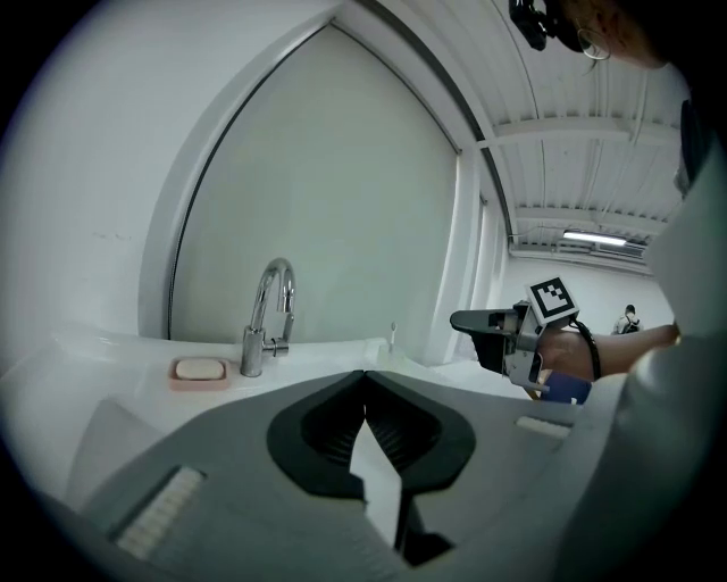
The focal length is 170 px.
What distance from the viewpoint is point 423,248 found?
1086mm

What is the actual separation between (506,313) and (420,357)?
1264 millimetres

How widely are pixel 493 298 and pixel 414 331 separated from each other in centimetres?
224.3

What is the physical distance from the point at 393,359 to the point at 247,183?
687mm

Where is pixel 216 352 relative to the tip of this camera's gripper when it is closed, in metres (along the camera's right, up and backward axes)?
(-0.333, -0.088, -0.189)

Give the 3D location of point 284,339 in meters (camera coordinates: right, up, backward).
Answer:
(-0.183, -0.116, -0.371)

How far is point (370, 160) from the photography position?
70.1cm

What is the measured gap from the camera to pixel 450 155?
126.1 centimetres

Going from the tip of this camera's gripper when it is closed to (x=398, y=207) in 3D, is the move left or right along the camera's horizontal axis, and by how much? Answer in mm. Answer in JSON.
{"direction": "right", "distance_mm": 183}

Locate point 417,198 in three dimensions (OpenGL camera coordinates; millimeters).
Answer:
(342, 574, -976)

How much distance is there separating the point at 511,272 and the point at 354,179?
425.7 cm

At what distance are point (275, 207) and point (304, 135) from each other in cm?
31.2

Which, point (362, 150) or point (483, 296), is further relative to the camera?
point (483, 296)

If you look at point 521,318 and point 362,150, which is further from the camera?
point 362,150

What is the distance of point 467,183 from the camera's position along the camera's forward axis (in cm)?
129.9

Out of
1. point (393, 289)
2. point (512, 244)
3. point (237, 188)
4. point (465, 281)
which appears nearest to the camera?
point (237, 188)

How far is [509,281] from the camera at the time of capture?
3188 millimetres

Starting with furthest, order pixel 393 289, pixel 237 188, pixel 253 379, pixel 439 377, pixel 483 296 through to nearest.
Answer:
pixel 483 296 → pixel 393 289 → pixel 439 377 → pixel 237 188 → pixel 253 379

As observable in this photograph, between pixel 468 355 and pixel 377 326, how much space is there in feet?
5.680

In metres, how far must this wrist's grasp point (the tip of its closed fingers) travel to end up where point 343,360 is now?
0.442

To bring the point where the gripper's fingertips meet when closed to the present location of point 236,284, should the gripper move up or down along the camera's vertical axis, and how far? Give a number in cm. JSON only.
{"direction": "up", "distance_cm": 6.8}

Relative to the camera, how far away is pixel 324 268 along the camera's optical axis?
25.27 inches

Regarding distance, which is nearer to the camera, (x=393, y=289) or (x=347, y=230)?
(x=347, y=230)

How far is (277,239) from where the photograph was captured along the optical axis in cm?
51.2

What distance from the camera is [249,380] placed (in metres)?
0.295

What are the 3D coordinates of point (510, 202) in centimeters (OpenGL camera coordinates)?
(223.8, 131.6, -195.7)

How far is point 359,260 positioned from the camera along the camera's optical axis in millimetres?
751
